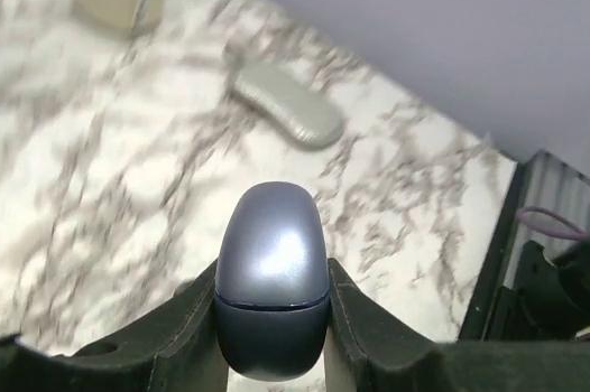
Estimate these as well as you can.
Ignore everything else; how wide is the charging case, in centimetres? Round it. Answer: 3 centimeters.
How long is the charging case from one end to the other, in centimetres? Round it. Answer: 6 centimeters.
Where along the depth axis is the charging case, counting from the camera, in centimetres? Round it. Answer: 10 centimeters.
